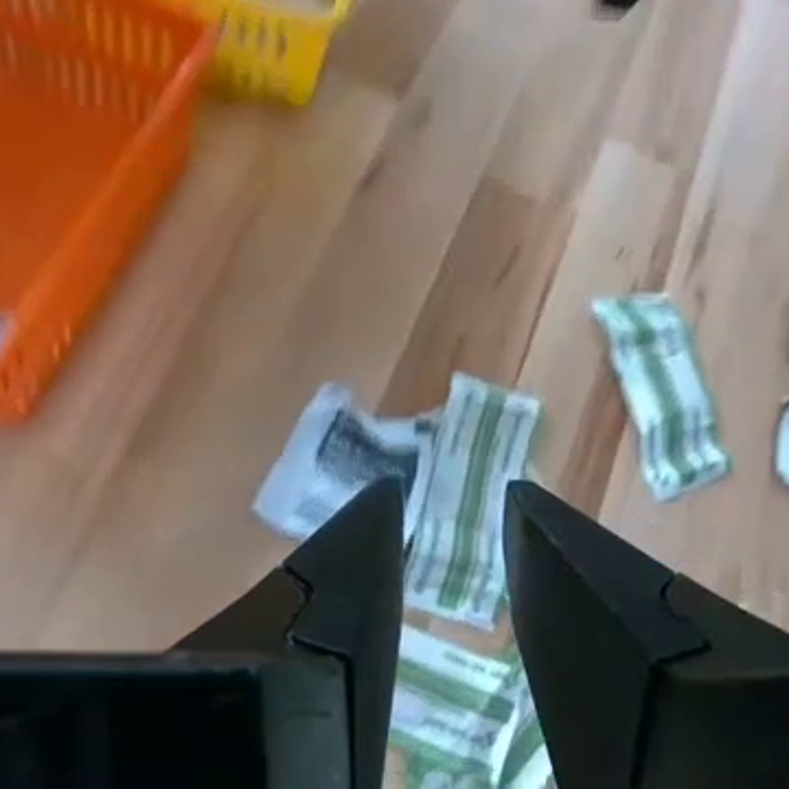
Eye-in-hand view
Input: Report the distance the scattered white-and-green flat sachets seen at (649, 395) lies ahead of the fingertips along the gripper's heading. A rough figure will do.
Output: 16 cm
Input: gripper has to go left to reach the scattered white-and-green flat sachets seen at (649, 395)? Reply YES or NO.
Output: NO
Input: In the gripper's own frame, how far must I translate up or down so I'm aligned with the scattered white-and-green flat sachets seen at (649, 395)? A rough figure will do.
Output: down by 4 cm
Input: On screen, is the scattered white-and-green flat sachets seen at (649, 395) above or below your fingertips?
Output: above
